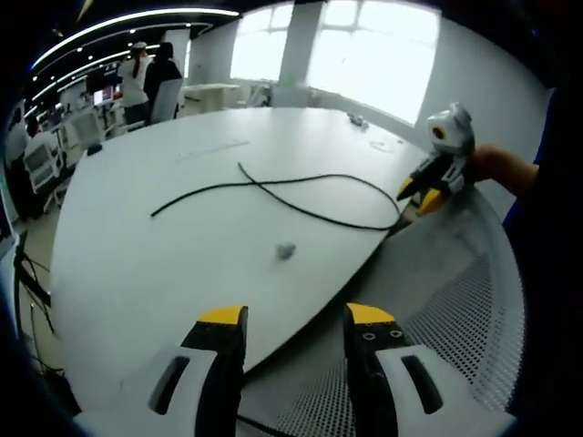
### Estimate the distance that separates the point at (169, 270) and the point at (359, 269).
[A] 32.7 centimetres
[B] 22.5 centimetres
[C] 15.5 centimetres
[A]

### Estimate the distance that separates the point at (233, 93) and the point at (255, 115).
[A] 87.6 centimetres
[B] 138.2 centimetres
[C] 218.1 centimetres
[C]

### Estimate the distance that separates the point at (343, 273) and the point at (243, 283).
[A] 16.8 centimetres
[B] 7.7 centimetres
[A]

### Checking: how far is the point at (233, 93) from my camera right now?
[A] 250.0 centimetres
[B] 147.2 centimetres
[A]

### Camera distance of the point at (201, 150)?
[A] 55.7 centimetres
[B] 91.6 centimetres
[A]

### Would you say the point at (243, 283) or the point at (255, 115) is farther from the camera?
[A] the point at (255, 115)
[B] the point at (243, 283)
[A]

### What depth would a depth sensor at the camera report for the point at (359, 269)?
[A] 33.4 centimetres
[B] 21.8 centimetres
[A]

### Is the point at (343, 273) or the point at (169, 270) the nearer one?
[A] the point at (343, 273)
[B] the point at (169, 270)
[B]

